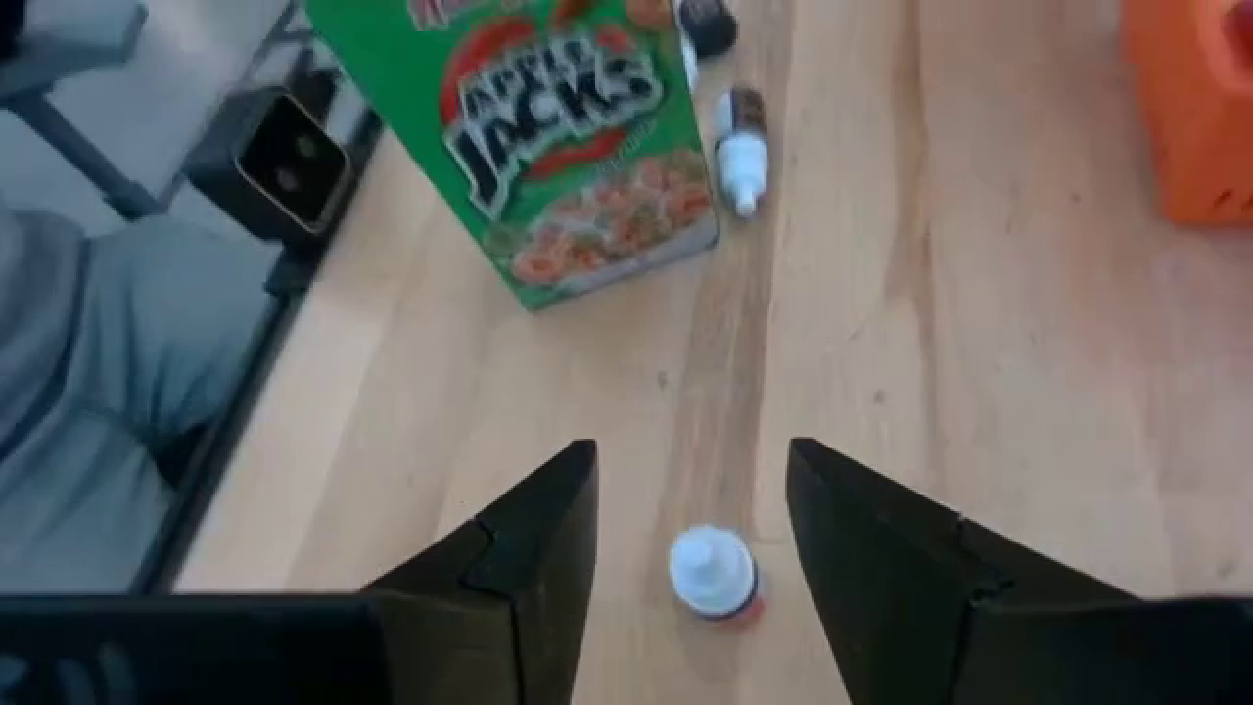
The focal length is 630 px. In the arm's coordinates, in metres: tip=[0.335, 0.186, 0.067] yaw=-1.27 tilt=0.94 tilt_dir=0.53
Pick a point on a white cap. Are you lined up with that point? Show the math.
White cap: pixel (713, 574)
Going straight down, the gripper lands at: (733, 526)
Offset right in the image ≈ -0.004 m
Offset up in the image ≈ -0.011 m
Image right, in the arm's axes = (cos(yaw), sin(yaw)) = (cos(-1.27), sin(-1.27)) = (0.296, -0.955)
Image up, in the arm's axes = (-sin(yaw), cos(yaw)) = (0.955, 0.296)
Move = offset right * image right + offset up * image up = -0.004 * (0.296, -0.955) + (-0.011) * (0.955, 0.296) = (-0.012, 0.001) m
Goal = tip + move = (0.335, 0.186) + (-0.012, 0.001) = (0.323, 0.187) m
Distance to move = sqrt((-0.012)^2 + 0.001^2) = 0.012 m
Lined up (within 0.02 m)? 0.012 < 0.02, so yes
